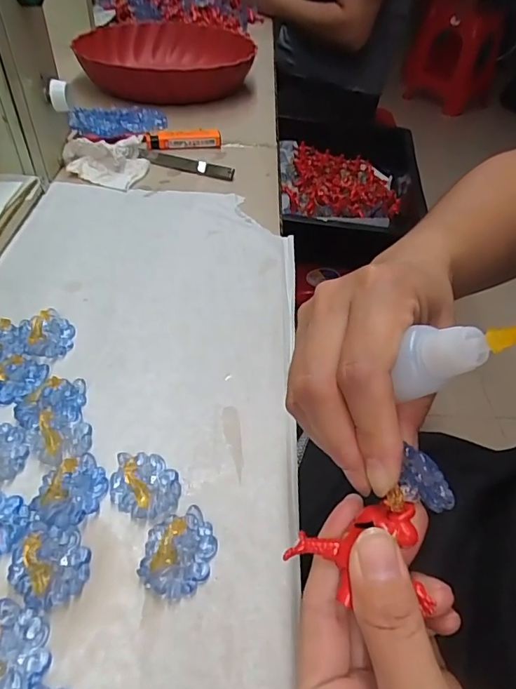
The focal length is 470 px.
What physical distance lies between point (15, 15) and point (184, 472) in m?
0.377

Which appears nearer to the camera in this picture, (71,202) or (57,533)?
(57,533)

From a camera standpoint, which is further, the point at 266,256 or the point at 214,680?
the point at 266,256

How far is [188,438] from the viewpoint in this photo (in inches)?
9.95

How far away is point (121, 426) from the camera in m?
0.257

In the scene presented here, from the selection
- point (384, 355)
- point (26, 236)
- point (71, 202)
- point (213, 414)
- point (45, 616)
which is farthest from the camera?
point (71, 202)

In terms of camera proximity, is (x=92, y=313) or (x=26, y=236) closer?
(x=92, y=313)

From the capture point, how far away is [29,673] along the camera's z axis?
174 millimetres

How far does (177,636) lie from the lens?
0.612 ft

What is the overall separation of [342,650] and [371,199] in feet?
2.553

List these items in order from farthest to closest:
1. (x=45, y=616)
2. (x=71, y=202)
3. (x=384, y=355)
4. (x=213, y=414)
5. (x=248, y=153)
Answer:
(x=248, y=153)
(x=71, y=202)
(x=213, y=414)
(x=45, y=616)
(x=384, y=355)

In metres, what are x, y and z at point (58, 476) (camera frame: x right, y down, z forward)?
(-0.095, 0.063, 0.222)

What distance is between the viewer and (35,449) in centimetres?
23.6

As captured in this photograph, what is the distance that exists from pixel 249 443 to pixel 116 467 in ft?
0.228

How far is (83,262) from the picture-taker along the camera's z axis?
1.178 feet

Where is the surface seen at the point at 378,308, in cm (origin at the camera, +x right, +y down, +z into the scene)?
(4.2, -1.3, 16.3)

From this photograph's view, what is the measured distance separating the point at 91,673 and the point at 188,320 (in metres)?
0.202

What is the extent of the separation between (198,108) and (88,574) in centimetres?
57.0

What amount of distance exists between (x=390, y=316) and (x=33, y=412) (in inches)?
7.60

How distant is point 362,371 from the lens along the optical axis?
0.507ft

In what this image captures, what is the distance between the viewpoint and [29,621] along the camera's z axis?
18.6cm

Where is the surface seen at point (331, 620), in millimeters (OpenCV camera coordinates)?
(25, 93, 156)

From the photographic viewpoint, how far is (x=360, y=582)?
0.145 meters
